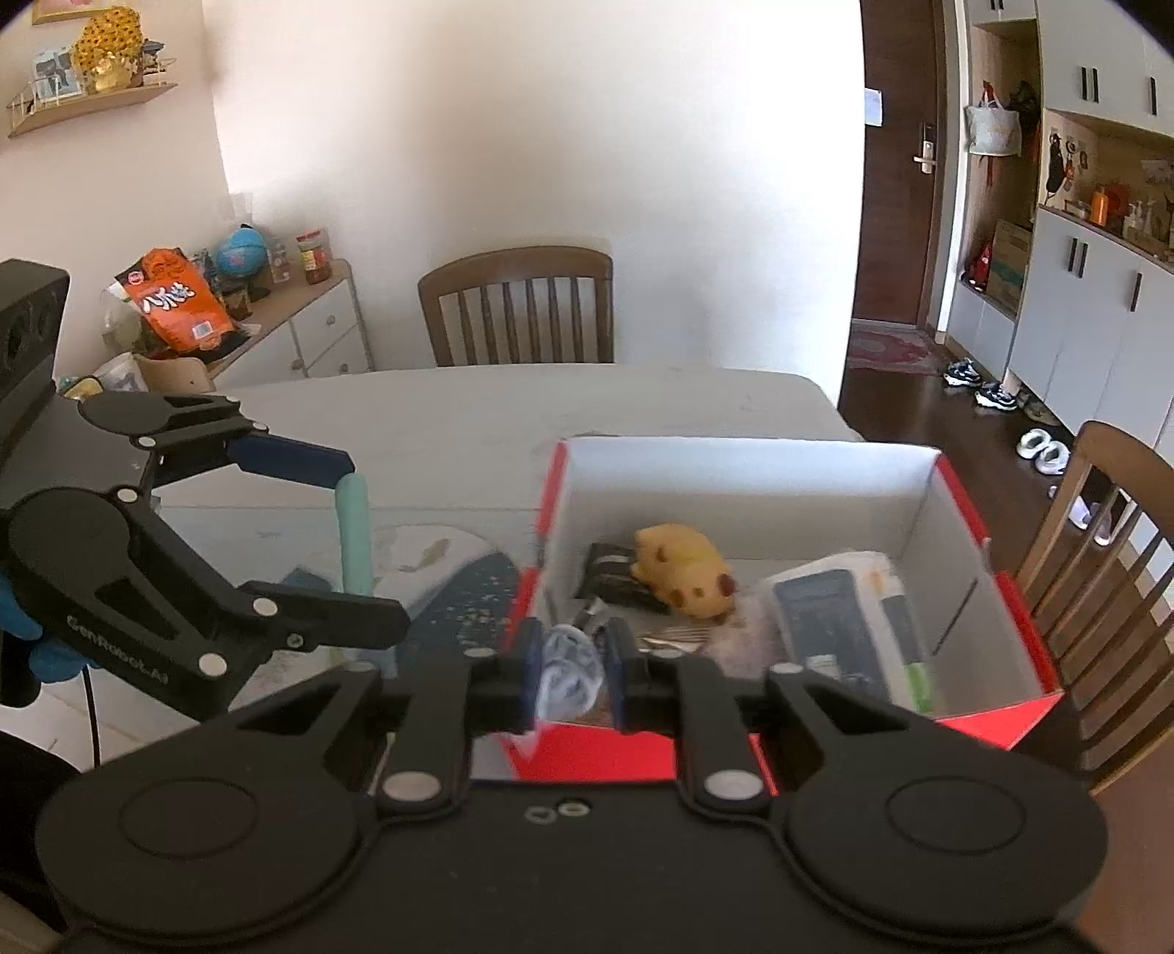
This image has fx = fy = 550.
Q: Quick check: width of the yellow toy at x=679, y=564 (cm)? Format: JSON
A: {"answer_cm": 4.9}
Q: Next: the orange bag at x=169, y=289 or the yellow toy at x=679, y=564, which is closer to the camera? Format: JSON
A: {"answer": "yellow toy"}
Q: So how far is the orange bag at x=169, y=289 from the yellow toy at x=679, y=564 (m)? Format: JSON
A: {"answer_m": 0.951}
